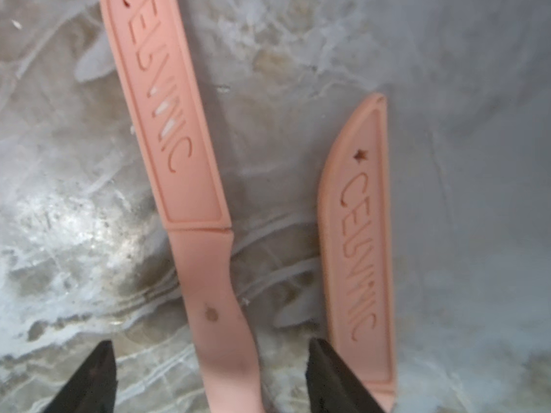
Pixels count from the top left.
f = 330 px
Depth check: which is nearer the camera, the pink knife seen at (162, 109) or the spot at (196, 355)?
pink knife seen at (162, 109)
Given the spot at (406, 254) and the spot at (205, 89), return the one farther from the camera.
spot at (406, 254)
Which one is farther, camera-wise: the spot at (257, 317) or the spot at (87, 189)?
spot at (257, 317)
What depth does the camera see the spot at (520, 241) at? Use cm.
11.5
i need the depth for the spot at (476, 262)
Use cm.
11.5
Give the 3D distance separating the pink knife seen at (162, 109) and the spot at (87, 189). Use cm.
3.3
